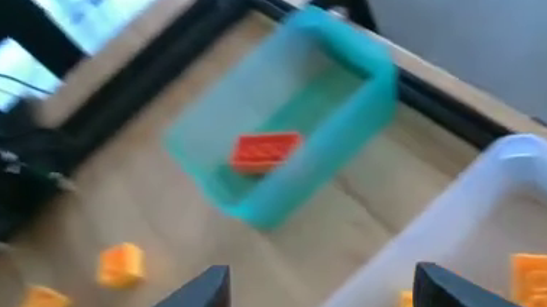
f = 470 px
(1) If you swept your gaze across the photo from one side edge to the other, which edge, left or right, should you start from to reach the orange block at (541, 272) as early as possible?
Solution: right
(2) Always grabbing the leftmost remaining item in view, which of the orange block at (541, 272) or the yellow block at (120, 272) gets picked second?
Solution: the orange block
